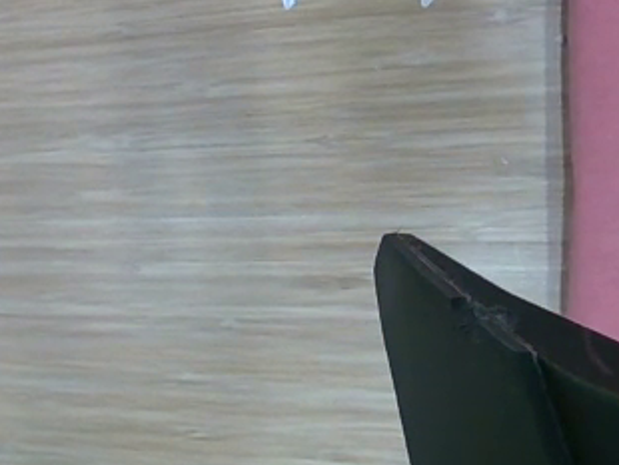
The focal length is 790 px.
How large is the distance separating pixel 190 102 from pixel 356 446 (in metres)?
0.143

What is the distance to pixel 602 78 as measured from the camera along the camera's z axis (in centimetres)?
26.2

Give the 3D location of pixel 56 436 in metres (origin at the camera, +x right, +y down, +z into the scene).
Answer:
(-0.106, 0.086, 0.328)

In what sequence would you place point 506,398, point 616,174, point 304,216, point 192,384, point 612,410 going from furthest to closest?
1. point 192,384
2. point 304,216
3. point 616,174
4. point 506,398
5. point 612,410

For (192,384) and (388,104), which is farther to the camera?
(192,384)

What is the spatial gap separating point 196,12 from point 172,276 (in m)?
0.101

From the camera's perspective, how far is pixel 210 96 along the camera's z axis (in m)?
0.284

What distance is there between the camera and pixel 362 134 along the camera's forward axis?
11.00 inches

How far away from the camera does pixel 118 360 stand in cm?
31.5

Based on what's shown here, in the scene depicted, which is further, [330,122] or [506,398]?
[330,122]

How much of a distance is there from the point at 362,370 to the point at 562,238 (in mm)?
85

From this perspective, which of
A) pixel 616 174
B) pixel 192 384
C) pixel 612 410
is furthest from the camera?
pixel 192 384

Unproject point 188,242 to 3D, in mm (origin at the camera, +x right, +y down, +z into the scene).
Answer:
(-47, 4, 299)

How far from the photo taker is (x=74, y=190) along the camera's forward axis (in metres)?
0.301

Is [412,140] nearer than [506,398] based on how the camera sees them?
No

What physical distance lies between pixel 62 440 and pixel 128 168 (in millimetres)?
121

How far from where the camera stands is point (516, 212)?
0.913 feet

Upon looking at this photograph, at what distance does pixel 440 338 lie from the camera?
4.73 inches

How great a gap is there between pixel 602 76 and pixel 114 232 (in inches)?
7.16

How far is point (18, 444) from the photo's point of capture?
33.2 centimetres

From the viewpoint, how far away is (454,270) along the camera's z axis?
0.127 metres

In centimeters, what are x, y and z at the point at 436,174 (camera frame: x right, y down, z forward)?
(4.3, -2.1, 27.9)

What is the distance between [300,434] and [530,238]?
0.113m
